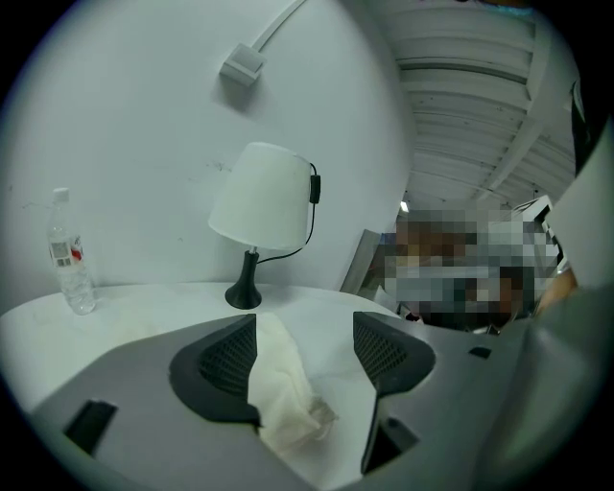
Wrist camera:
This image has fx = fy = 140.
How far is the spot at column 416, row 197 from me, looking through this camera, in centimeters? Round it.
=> Looks like 347 centimeters.
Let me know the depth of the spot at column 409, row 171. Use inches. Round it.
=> Approximately 59 inches.
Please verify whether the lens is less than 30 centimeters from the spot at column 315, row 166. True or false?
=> False
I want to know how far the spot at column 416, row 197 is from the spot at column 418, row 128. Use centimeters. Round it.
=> Around 270 centimeters.
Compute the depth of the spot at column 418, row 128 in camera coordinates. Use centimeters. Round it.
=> That's 134 centimeters.
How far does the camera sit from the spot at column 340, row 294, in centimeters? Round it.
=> It's 56 centimeters away.
